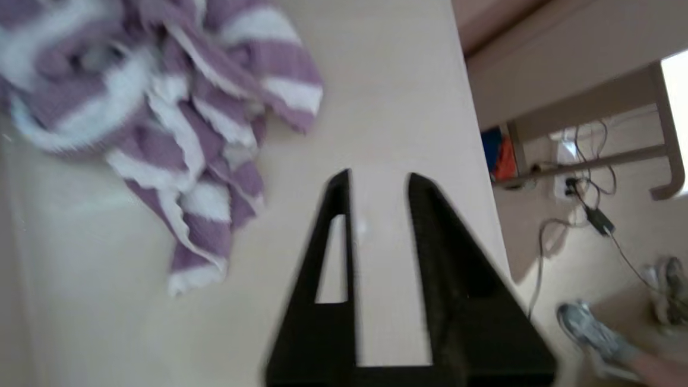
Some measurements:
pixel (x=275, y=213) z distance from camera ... 30 cm
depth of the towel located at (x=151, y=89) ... 23 cm
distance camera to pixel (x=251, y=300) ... 29 cm
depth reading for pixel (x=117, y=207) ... 27 cm
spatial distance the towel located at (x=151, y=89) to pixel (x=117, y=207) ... 9 cm
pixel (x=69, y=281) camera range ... 26 cm
